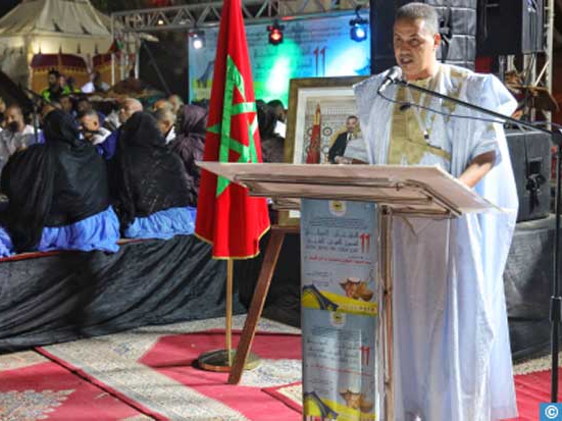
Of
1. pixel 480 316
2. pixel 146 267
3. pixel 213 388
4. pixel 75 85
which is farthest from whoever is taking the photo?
pixel 75 85

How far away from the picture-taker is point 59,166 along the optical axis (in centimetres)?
540

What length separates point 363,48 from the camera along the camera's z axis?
10853 millimetres

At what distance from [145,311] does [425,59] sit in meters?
3.31

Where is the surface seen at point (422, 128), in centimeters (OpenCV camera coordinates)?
(53, -30, 321)

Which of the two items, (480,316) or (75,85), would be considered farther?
(75,85)

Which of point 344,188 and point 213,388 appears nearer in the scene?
point 344,188

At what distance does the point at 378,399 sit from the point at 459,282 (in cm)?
54

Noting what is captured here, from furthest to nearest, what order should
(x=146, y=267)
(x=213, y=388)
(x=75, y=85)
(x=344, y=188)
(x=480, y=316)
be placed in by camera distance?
(x=75, y=85) → (x=146, y=267) → (x=213, y=388) → (x=480, y=316) → (x=344, y=188)

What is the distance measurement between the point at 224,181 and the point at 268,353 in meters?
1.14

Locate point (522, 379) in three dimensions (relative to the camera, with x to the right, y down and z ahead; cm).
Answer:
(125, 88, 448)

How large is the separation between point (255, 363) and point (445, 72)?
231 centimetres

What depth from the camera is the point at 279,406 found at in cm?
418

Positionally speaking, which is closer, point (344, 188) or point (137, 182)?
point (344, 188)

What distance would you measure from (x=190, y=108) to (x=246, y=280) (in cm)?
144

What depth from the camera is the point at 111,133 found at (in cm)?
808

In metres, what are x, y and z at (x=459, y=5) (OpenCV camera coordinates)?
(0.94, -1.08, 4.55)

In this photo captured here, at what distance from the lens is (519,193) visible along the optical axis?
16.0ft

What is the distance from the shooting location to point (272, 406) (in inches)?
165

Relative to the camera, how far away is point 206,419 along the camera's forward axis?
3995 mm

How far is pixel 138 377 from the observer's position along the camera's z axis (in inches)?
183

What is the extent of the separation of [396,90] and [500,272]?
0.81 meters

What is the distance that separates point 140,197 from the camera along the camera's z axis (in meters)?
5.90
